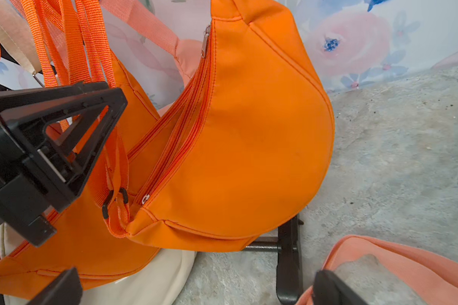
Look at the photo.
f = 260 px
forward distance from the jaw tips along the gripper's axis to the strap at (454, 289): 0.100 m.
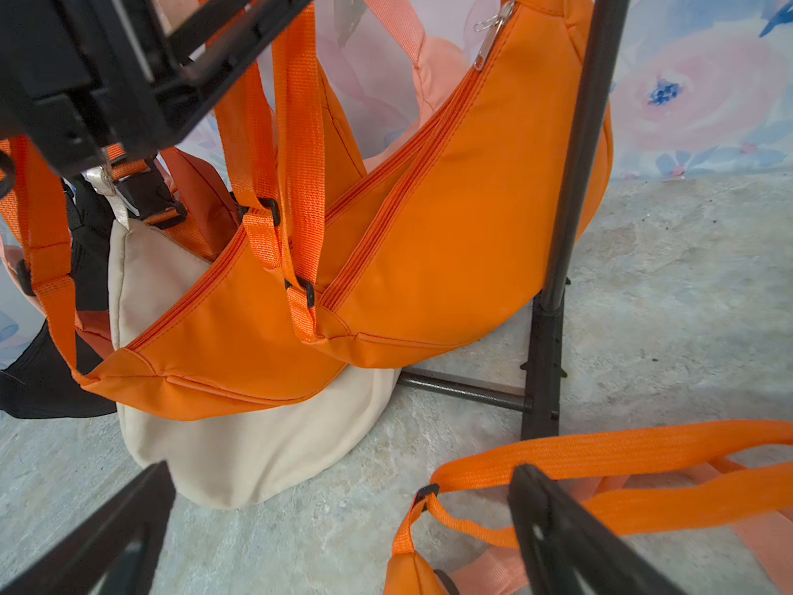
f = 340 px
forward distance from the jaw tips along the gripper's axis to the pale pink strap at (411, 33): 0.235 m.
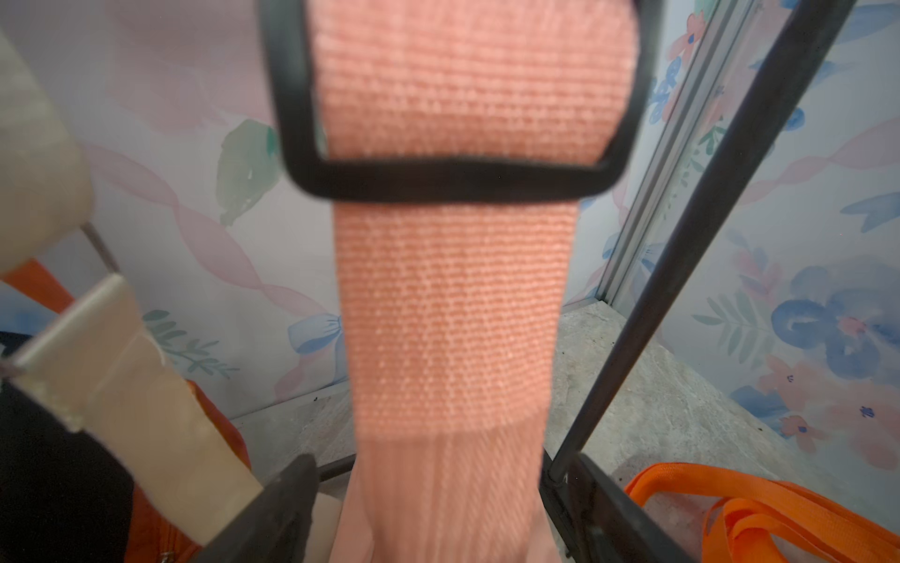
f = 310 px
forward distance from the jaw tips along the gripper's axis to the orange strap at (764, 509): 0.107 m.
